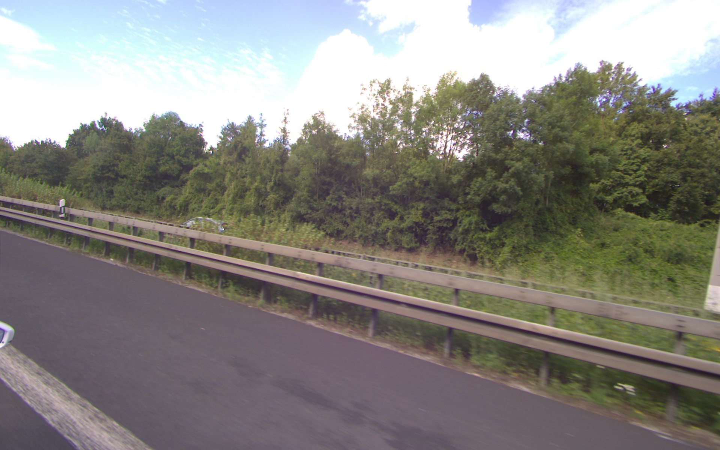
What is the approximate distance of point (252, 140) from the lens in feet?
127

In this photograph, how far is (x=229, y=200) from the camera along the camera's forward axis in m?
38.7

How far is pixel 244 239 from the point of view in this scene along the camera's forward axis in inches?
353

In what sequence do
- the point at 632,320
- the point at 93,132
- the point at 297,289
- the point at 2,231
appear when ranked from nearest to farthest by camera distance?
the point at 632,320 → the point at 297,289 → the point at 2,231 → the point at 93,132

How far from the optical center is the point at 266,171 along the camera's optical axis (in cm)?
3706

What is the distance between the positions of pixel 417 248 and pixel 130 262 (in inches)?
822

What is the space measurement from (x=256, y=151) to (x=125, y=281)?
35.4m

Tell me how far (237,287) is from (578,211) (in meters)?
25.9

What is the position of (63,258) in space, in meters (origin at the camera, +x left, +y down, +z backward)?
(7.24, 0.55, -8.97)

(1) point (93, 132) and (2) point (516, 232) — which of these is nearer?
(2) point (516, 232)

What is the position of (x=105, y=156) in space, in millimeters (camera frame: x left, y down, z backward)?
(33771, -9921, -48815)

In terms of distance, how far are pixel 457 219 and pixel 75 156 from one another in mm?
62669

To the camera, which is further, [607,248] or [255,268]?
[607,248]

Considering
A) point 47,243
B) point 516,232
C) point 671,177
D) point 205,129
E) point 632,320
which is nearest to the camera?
point 632,320

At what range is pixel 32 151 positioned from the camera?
67.1 m

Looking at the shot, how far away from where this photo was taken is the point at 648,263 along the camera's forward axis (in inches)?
832

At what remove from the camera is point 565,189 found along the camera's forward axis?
26.2m

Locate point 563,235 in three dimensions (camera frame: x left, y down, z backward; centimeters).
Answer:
(-1380, 1, -2532)

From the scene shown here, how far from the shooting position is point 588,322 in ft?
21.7

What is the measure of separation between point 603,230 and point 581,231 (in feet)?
9.50

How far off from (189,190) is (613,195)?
1667 inches

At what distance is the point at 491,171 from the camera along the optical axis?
22.1 meters

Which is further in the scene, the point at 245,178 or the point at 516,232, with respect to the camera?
the point at 245,178
